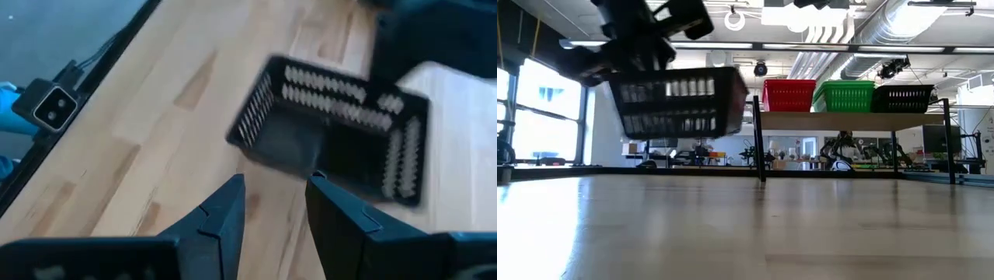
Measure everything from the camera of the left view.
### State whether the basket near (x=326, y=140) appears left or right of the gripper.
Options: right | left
right

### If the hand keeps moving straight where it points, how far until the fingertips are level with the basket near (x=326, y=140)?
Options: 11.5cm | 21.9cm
21.9cm

